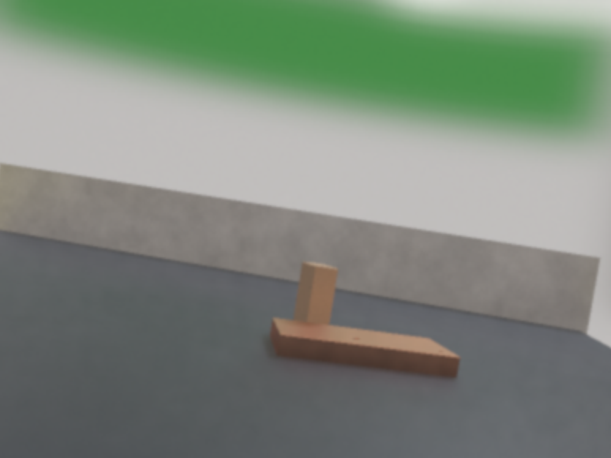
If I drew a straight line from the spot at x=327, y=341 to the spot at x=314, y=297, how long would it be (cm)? 9.0 cm.
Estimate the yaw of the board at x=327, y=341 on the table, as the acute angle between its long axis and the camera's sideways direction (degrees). 7°.
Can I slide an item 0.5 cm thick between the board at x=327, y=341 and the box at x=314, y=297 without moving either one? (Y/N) Y.
